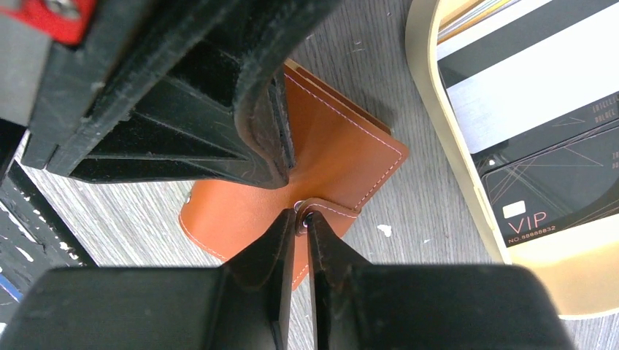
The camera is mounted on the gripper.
Q: gripper has to go right for the beige tray at (570, 257)?
(A) No (B) Yes
A: (B)
